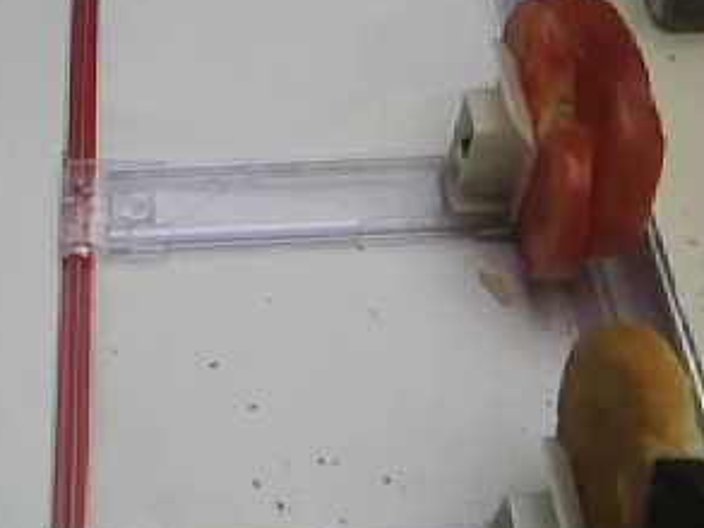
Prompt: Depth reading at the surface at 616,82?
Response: 14.0 inches

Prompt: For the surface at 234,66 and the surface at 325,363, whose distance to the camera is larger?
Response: the surface at 234,66

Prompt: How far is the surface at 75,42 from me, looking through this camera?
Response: 17.4 inches

